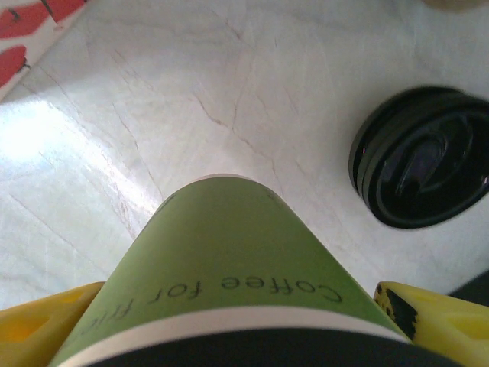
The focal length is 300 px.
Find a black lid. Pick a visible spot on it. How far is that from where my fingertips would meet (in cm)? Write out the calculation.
Where the fingertips would meet: at (245, 297), depth: about 9.3 cm
Black lid: at (420, 152), depth: about 19.0 cm
Ahead = object depth - fingertip depth = 19.0 - 9.3 = 9.7 cm
Right of the fingertips: about 11.3 cm
Down from the fingertips: about -5.6 cm
Straight-line distance = sqrt(ahead^2 + right^2 + down^2) = sqrt(9.7^2 + 11.3^2 + (-5.6)^2) = 15.9 cm
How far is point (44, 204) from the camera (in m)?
0.209
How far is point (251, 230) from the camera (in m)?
0.077
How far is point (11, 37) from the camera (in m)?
0.129
